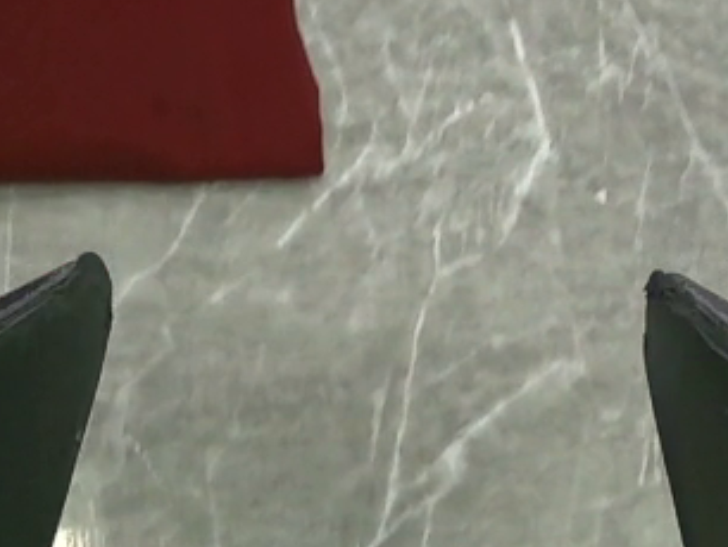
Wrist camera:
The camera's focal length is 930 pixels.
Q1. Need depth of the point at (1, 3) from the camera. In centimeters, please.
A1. 44.9 cm.

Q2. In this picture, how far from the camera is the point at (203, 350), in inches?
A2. 16.8 in.

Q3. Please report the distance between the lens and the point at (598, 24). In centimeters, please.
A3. 59.5 cm.

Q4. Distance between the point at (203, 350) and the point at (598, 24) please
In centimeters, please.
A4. 34.4 cm.

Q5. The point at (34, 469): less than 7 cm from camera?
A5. No.

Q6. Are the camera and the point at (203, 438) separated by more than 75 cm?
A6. No.

